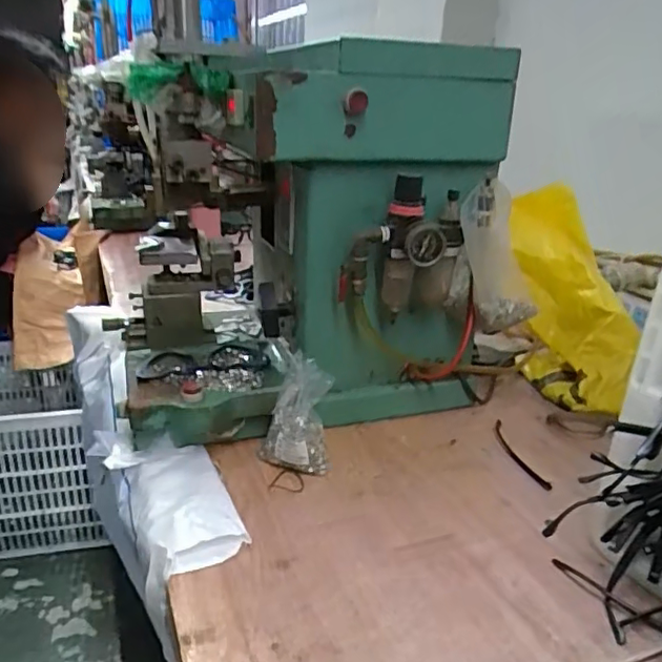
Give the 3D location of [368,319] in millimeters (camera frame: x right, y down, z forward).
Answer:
(42, -12, 687)

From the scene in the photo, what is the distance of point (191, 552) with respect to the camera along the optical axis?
1.694 feet

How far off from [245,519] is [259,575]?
69 millimetres

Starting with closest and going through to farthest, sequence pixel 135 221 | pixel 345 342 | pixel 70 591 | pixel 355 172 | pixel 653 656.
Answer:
pixel 653 656
pixel 355 172
pixel 345 342
pixel 70 591
pixel 135 221

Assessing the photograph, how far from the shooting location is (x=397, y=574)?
1.667 ft

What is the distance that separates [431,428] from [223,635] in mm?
371

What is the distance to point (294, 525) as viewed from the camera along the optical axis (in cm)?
55.9

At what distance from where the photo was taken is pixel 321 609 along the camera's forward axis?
0.47 m

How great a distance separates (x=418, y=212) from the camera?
0.62 metres

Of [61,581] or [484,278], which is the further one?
[61,581]

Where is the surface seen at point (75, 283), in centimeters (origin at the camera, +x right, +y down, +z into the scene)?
(-73.2, -13.7, 173.5)

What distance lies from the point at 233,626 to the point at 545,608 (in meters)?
0.24

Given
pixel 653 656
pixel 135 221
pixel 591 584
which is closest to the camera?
pixel 653 656

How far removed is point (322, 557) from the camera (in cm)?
52.7

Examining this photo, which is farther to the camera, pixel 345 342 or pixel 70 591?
pixel 70 591

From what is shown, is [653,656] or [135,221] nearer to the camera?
[653,656]

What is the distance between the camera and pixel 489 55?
0.69 metres

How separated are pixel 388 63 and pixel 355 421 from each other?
407 mm

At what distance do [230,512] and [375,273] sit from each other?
284 mm

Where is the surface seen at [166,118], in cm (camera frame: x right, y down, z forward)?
(-19.3, -25.0, 71.2)

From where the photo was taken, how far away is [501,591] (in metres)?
0.49

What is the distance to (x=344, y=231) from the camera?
0.68 m

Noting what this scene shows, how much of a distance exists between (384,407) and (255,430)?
0.16 m
